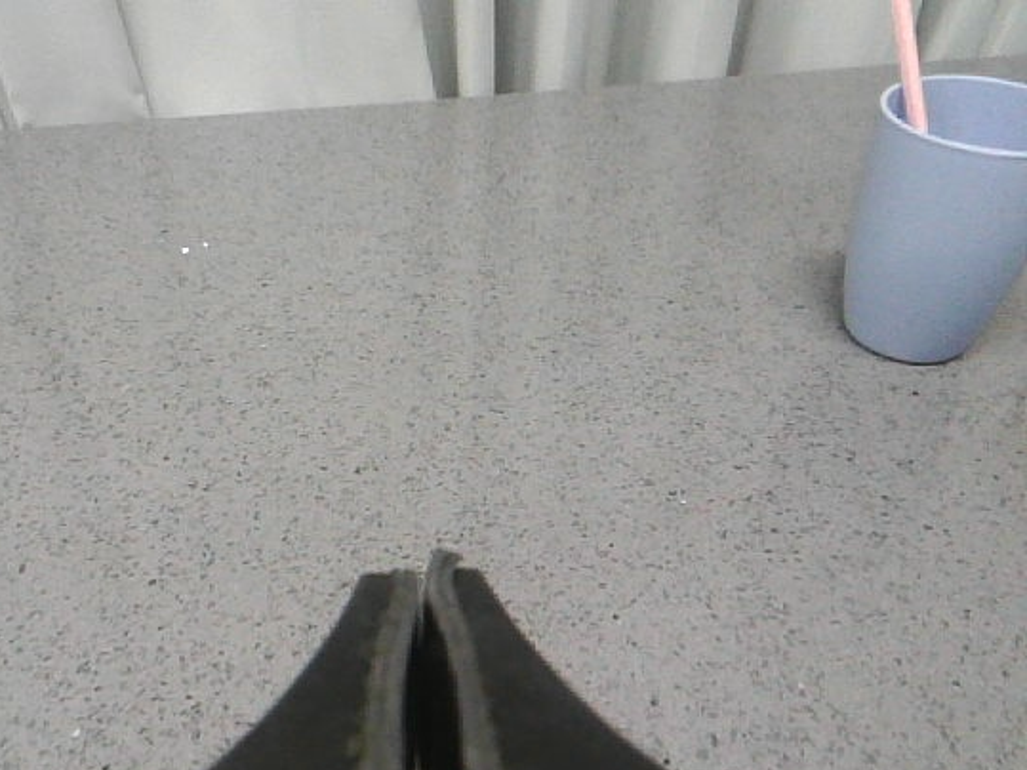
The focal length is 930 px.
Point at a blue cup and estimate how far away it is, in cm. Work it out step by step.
Pixel: (936, 256)
Edge pixels: (935, 77), (935, 361)
Size in the image = 361 − 77 = 284 px
Actual size ≈ 12.0 cm
Distance = focal length × actual size / size in the image = 930 × 12.0 / 284 = 39.3 cm
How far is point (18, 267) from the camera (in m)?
0.500
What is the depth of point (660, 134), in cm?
61.2
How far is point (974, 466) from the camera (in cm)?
36.9
